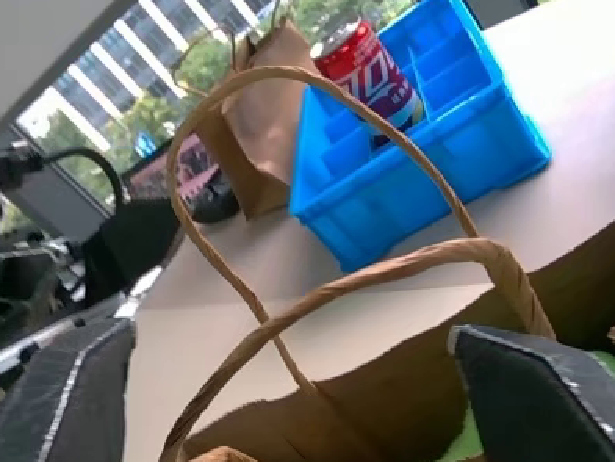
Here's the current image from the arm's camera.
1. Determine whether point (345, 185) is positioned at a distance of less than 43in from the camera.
Yes.
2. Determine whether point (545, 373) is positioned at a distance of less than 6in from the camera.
Yes.
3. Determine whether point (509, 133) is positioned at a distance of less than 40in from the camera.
Yes.
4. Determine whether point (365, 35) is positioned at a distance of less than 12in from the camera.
No.
